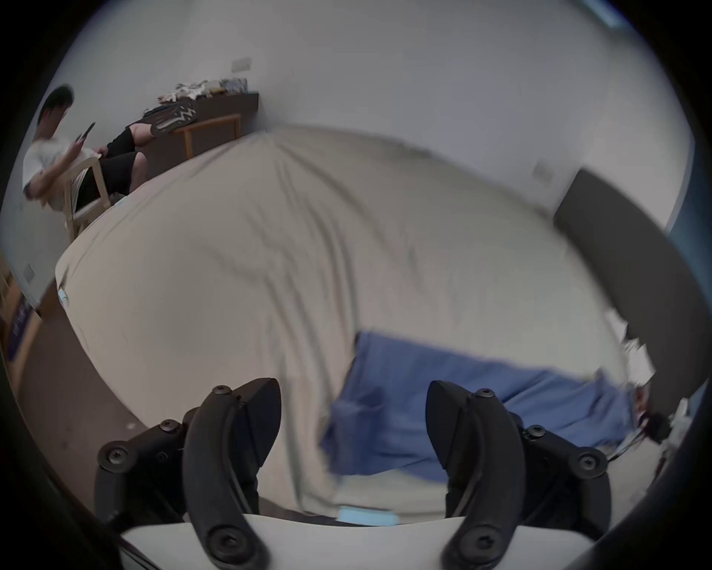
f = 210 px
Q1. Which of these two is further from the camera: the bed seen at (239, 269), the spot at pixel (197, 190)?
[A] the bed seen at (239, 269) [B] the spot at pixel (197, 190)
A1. B

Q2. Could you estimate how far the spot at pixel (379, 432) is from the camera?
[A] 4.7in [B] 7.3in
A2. B

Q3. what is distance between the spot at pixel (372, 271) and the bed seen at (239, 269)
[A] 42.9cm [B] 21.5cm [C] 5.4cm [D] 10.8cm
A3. B

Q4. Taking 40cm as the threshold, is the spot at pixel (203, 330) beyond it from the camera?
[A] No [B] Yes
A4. A

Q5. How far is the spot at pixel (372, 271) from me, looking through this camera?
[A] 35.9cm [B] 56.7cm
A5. A

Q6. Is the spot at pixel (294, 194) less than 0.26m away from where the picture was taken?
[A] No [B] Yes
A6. A

